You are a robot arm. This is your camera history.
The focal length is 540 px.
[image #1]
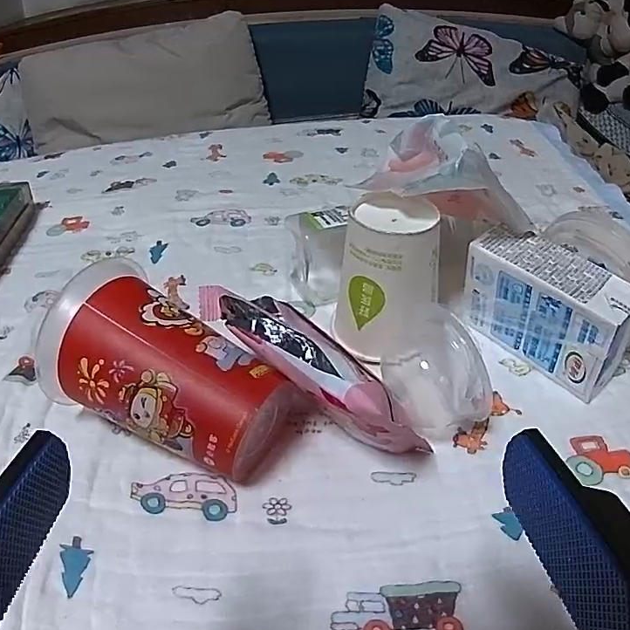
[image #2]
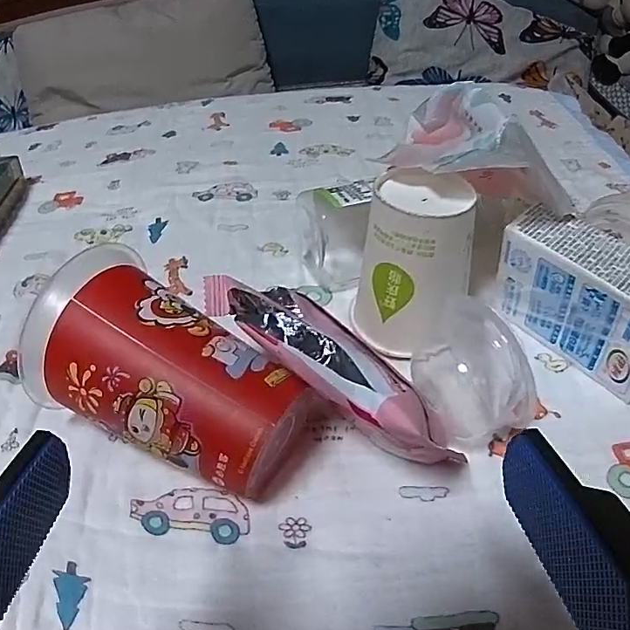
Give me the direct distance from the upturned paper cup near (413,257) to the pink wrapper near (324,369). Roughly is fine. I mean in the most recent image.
roughly 82 millimeters
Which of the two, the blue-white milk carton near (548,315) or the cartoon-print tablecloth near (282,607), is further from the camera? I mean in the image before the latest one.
the blue-white milk carton
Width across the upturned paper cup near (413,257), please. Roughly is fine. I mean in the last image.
roughly 57 millimeters
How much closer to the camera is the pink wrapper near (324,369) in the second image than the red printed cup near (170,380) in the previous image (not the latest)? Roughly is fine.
34 millimeters
